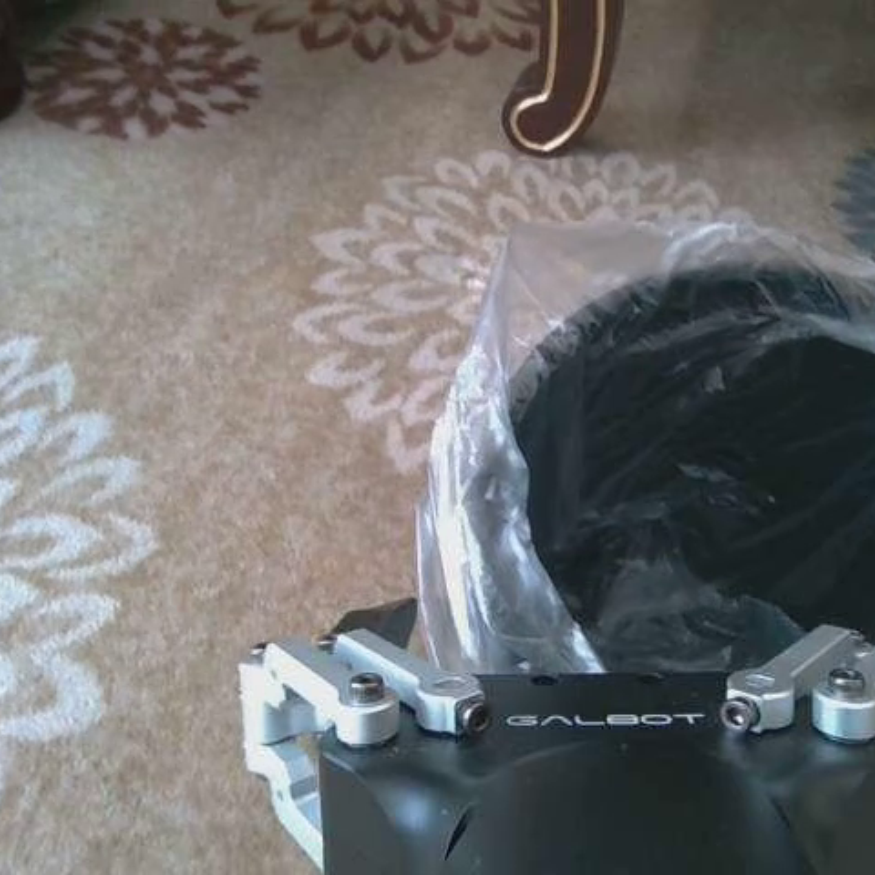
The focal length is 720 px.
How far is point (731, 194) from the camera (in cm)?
71.4
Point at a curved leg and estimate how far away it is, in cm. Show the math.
Position in the image: (551, 108)
Edges: (537, 62), (607, 89)
Size in pixels = √((607 - 537)² + (89 - 62)²) = 75 px
Physical size ≈ 6.8 cm
Depth = focal length · physical size / size in pixels = 720 · 6.8 / 75 = 65.3 cm
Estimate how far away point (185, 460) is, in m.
0.477
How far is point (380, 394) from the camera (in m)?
0.526
